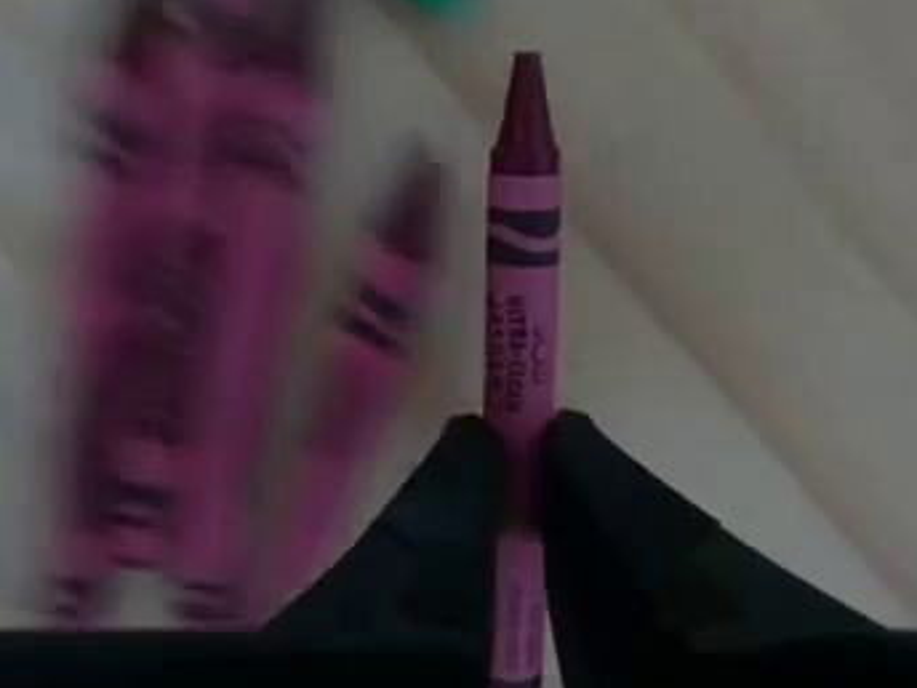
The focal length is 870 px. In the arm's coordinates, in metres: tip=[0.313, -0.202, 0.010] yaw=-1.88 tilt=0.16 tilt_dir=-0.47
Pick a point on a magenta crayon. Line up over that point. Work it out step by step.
Magenta crayon: pixel (521, 246)
Going straight down, the gripper lands at: (501, 421)
Gap right in the picture ≈ 0.000 m
Gap up in the picture ≈ 0.026 m
Picture right, in the arm's axes = (cos(yaw), sin(yaw)) = (cos(-1.88), sin(-1.88)) = (-0.304, -0.953)
Picture up, in the arm's axes = (-sin(yaw), cos(yaw)) = (0.953, -0.304)
Move = gap right × picture right + gap up × picture up = 0.000 × (-0.304, -0.953) + 0.026 × (0.953, -0.304) = (0.025, -0.008) m
Target = tip + move = (0.313, -0.202) + (0.025, -0.008) = (0.338, -0.210) m
Distance to move = √(0.025² + (-0.008)²) = 0.026 m
Lined up to begin with (within 0.02 m)? 0.026 ≥ 0.02, so no
